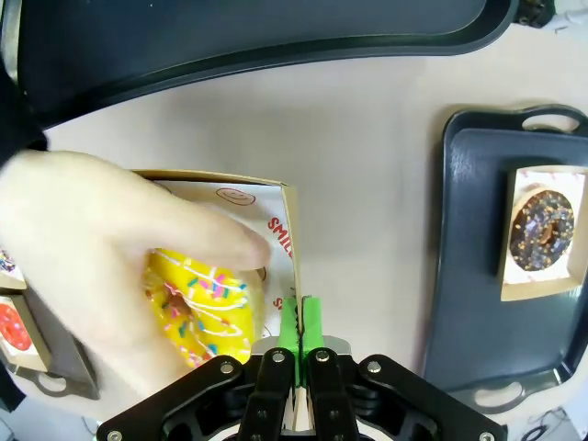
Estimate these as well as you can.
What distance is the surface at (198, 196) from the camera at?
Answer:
148 millimeters
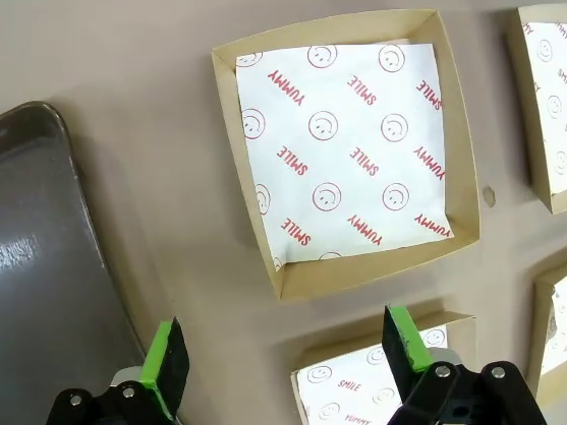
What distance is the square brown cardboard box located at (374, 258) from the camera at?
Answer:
231 millimeters
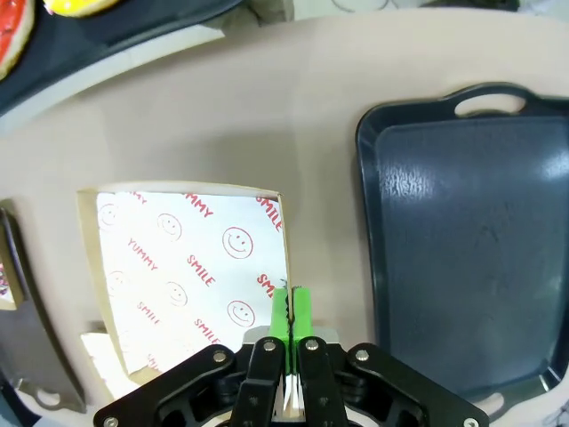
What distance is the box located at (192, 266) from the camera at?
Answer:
149 millimeters
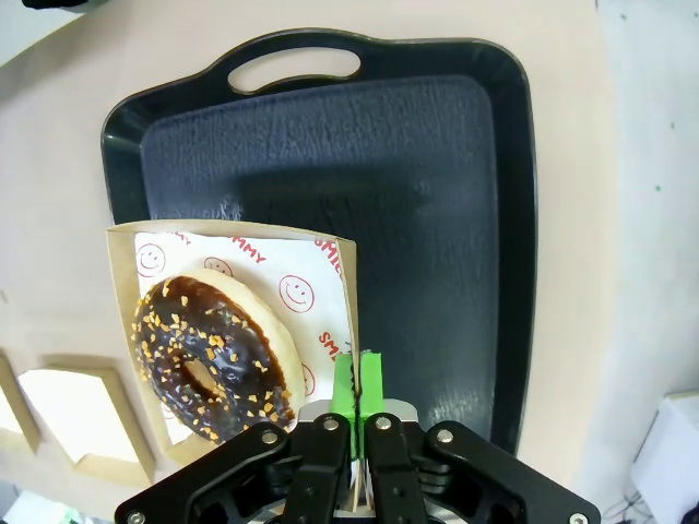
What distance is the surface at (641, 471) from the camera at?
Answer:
1300 millimeters
